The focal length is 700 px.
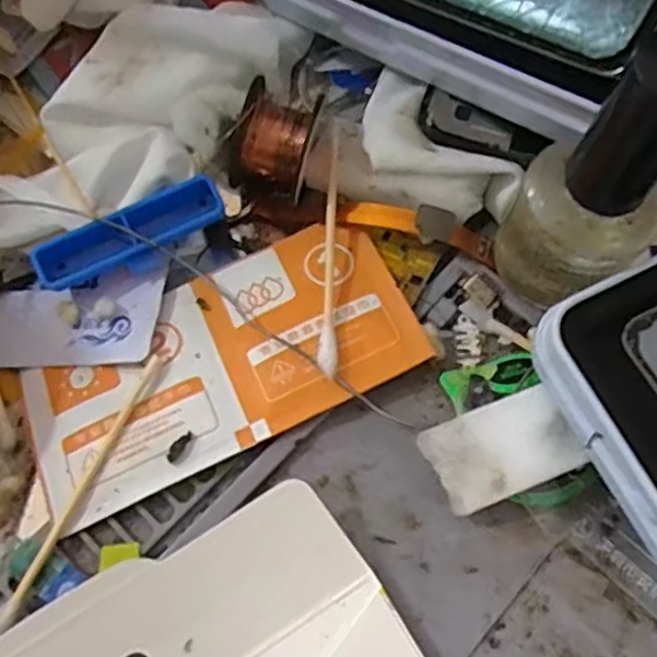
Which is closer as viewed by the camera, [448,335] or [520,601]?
[520,601]

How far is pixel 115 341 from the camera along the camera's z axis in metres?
0.186

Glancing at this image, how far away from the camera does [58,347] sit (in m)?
0.189

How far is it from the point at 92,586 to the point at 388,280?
0.329 feet

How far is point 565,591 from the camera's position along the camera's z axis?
0.530 ft

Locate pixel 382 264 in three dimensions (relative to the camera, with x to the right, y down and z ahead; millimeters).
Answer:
(15, -18, 189)

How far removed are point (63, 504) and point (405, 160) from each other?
12.1 cm

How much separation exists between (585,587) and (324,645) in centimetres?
6.2

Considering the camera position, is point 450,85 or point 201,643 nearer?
point 201,643

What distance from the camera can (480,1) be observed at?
0.165 meters

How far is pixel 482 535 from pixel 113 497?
88 millimetres

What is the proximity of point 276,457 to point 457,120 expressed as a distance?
0.338 feet

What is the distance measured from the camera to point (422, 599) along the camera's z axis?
161 millimetres

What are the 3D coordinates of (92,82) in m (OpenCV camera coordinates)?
(-0.068, -0.071, 0.202)

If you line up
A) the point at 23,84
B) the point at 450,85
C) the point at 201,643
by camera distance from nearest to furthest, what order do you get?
the point at 201,643, the point at 450,85, the point at 23,84

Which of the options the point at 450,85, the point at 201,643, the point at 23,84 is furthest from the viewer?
the point at 23,84

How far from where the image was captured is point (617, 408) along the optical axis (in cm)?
14.3

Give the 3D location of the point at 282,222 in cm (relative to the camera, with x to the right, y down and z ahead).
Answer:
(-1.3, -3.1, 20.5)

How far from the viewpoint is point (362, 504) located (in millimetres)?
170

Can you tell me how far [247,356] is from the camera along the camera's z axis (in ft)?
0.593

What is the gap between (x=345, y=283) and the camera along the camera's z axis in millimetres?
186
